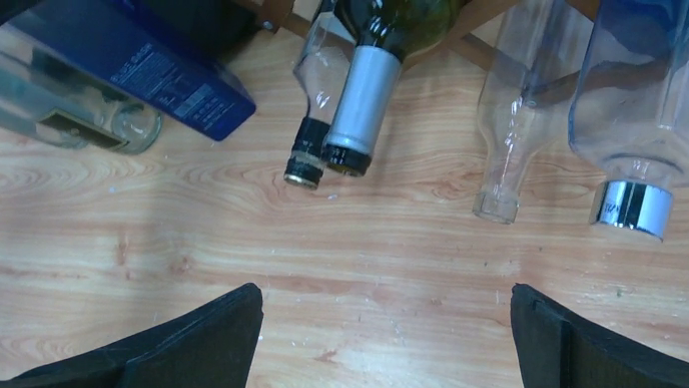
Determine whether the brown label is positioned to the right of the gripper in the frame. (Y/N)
N
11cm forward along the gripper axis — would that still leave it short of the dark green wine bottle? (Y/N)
Y
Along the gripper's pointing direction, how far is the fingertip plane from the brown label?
27.2cm
